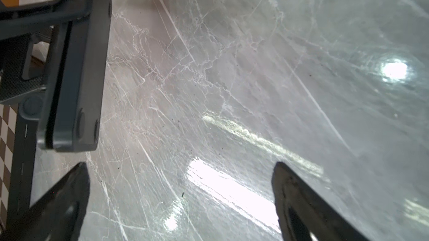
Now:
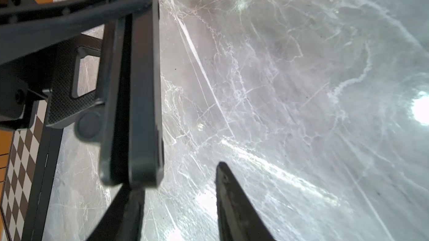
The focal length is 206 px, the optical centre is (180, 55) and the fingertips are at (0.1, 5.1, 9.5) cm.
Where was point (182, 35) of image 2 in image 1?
out of view
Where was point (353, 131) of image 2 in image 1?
[290, 27]
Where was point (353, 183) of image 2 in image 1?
[291, 72]
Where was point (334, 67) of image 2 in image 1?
out of view
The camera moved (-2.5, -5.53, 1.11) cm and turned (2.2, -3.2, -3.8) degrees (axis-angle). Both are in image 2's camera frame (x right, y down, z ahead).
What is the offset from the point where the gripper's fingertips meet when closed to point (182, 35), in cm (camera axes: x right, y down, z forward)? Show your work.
Match in image 1: out of view, so can't triangulate
Depth ≈ 23.7 cm
Right of the camera = (x − centre x) × depth / focal length = (182 − 180) × 23.7 / 206 = 0.2 cm
Down from the camera = (y − centre y) × depth / focal length = (35 − 55) × 23.7 / 206 = -2.3 cm
Offset = (right, down, depth) − fingertips = (0.2, -2.3, 23.7) − (0.1, 5.1, 9.5) = (0.1, -7.4, 14.2) cm
Would closing now pinch that exact spot? no
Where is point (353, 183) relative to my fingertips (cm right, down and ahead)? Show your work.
Match in image 1: (291, 72)
Lens distortion: small
With the camera's turn undone = (291, 72) rotated by (-2.2, 3.2, 3.8) degrees = (305, 89)
Disparity in y = 89 − 183 = -94 px
Pixels from centre = 89 − 55 = 34 px
Depth = (focal length × move down − pixels from centre × move ahead) / disparity = (206 × (-5.53) − 34 × 1.11) / (-94) = (-1139.18 − 37.74) / (-94) = -1176.92 / (-94) = 12.5 cm
Right of the camera ≈ 10.5 cm
Down from the camera ≈ 7.2 cm
Offset = (right, down, depth) − fingertips = (10.5, 7.2, 12.5) − (0.1, 5.1, 9.5) = (10.4, 2.1, 3.0) cm
Would closing now pinch that exact spot? no
